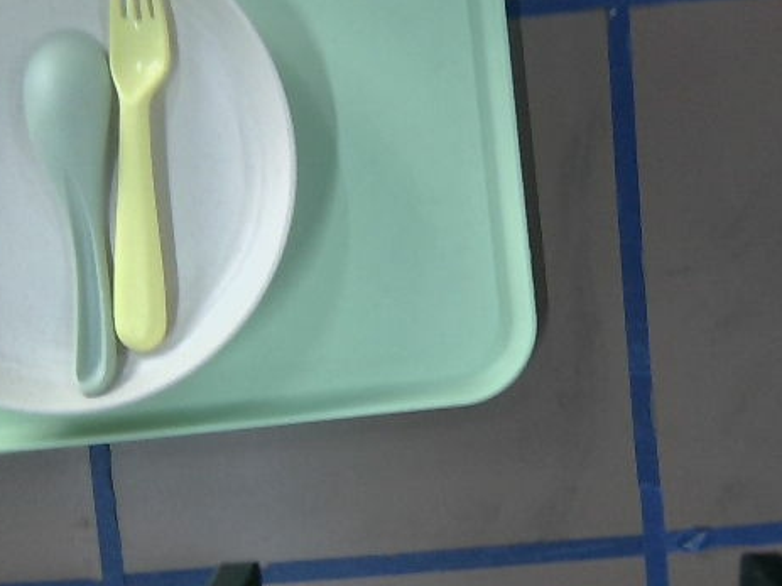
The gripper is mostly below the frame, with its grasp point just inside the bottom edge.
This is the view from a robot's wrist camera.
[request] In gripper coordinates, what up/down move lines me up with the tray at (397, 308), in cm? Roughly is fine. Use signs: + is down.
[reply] -3
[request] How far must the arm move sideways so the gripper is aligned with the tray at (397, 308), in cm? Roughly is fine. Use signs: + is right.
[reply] -3
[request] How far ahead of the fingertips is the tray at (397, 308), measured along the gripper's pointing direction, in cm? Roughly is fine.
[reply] 18
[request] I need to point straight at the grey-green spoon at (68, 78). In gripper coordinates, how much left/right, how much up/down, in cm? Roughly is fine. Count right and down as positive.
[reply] [-16, -13]
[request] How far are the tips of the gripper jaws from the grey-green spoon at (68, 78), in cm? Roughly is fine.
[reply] 27
